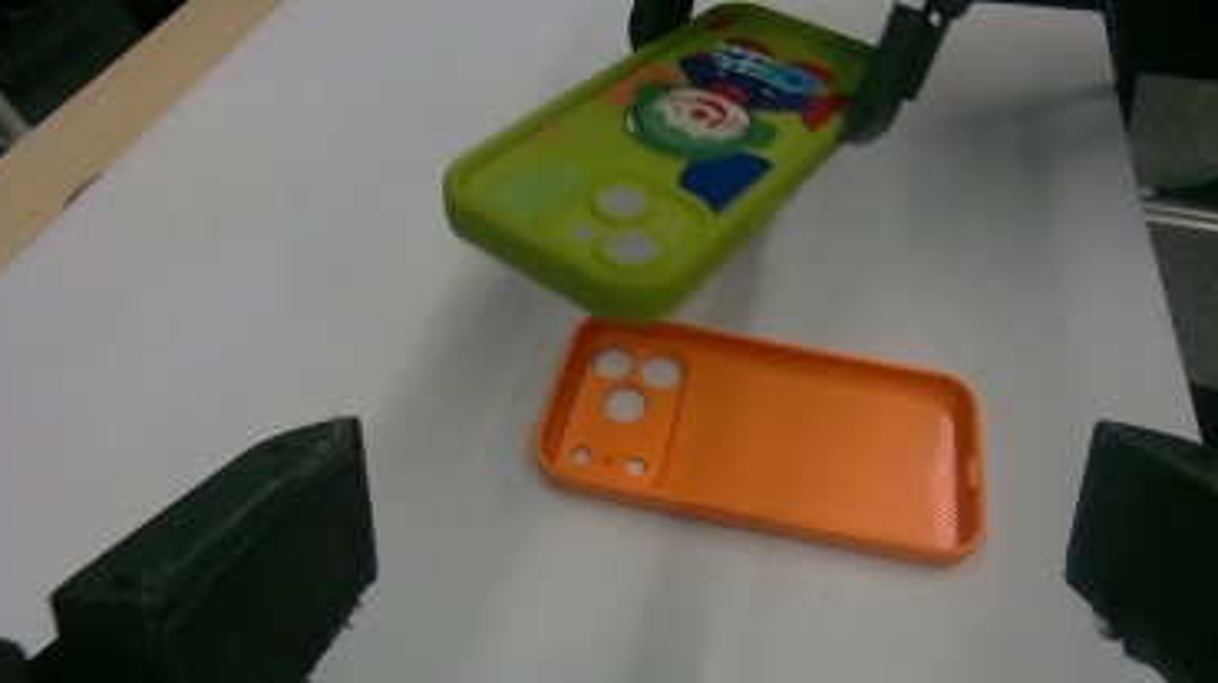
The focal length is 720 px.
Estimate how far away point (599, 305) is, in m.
0.176
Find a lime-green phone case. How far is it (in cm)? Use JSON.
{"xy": [625, 186], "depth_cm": 19.2}
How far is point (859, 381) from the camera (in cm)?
27.4
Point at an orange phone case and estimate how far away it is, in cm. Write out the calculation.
Position in the image: (790, 440)
Endpoints: (551, 396), (982, 477)
Size in the image = √((982 - 551)² + (477 - 396)²) = 439 px
Real size ≈ 15.4 cm
Depth = focal length × real size / size in the image = 720 × 15.4 / 439 = 25.3 cm
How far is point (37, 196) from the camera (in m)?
0.373
